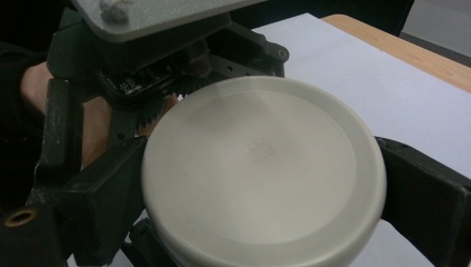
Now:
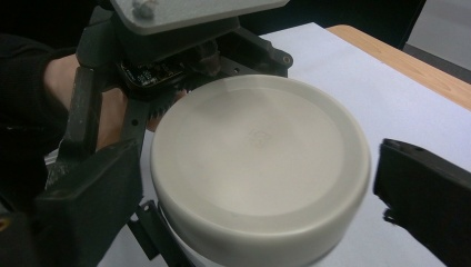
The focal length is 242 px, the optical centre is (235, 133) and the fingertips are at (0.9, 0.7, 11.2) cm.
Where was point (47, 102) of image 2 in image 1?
[27, 112]
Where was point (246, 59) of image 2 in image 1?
[238, 56]
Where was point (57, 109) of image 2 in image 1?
[38, 119]
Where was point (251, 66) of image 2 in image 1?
[245, 63]
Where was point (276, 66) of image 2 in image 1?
[271, 61]
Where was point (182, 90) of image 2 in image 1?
[172, 94]
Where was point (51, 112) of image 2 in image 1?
[32, 123]
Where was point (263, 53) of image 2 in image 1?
[257, 48]
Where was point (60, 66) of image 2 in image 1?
[38, 73]
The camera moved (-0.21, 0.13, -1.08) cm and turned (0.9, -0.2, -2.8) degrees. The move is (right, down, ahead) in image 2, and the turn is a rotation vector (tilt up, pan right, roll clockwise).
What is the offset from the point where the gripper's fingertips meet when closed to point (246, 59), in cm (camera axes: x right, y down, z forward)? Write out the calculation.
Match in image 1: (238, 56)
Lens distortion: small
Corrected for the turn = (238, 56) rotated by (-0.9, 0.2, 2.8) degrees = (242, 60)
Shift in x = 242 - 246 = -4 px, too small to triangulate
Depth by eye: about 14.7 cm
Right of the camera = (x - centre x) * depth / focal length = (246 - 235) * 14.7 / 242 = 0.7 cm
Down from the camera = (y - centre y) * depth / focal length = (59 - 133) * 14.7 / 242 = -4.5 cm
Offset = (right, down, depth) - fingertips = (0.7, -4.5, 14.7) - (0.9, 0.7, 11.2) = (-0.2, -5.2, 3.5) cm
Would closing now pinch that exact spot? no
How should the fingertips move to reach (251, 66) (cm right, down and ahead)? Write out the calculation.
Match in image 1: (245, 63)
Lens distortion: small
Corrected for the turn = (245, 63) rotated by (-0.9, 0.2, 2.8) degrees = (249, 68)
Shift in x = 249 - 251 = -2 px, too small to triangulate
Depth by eye: about 14.9 cm
Right of the camera = (x - centre x) * depth / focal length = (251 - 235) * 14.9 / 242 = 1.0 cm
Down from the camera = (y - centre y) * depth / focal length = (66 - 133) * 14.9 / 242 = -4.1 cm
Offset = (right, down, depth) - fingertips = (1.0, -4.1, 14.9) - (0.9, 0.7, 11.2) = (0.1, -4.8, 3.7) cm
Would closing now pinch that exact spot? no
